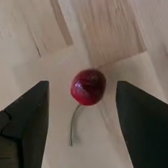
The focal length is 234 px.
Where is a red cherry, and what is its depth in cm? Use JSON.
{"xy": [87, 86], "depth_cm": 13.9}
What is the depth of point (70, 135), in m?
0.16
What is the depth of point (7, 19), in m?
0.16
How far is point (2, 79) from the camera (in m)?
0.16
